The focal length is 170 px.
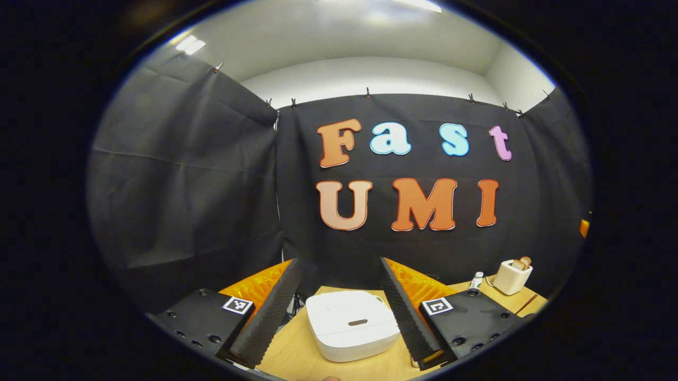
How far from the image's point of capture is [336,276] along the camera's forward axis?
35.20 inches

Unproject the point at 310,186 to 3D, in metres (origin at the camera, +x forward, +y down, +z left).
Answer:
(0.994, -0.027, 0.173)

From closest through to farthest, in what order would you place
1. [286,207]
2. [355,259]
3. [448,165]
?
[448,165] < [355,259] < [286,207]

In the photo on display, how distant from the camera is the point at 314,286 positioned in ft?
3.162

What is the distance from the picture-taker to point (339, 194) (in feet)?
2.989

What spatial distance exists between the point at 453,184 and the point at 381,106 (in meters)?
0.651

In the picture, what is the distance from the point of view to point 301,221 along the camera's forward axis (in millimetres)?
1008

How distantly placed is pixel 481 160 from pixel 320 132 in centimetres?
97.9

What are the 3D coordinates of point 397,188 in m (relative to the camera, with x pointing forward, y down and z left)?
(0.806, -0.011, -0.286)

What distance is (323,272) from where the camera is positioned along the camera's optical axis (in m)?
0.938

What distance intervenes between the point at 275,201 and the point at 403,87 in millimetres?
1217

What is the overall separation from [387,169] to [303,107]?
2.506 feet

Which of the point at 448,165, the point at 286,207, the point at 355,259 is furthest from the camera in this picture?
the point at 286,207

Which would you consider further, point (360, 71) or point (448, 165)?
point (360, 71)

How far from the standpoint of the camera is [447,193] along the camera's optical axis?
0.722m

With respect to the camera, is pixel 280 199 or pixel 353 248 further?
pixel 280 199

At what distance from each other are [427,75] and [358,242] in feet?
4.371

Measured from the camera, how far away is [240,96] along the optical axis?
70.2 cm

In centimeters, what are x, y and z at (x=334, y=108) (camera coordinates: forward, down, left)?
(96.8, -59.5, 3.1)

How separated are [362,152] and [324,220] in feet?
1.552

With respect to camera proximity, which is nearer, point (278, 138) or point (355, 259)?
point (355, 259)

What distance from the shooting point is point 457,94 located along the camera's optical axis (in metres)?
0.737

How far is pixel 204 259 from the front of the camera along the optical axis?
0.459m
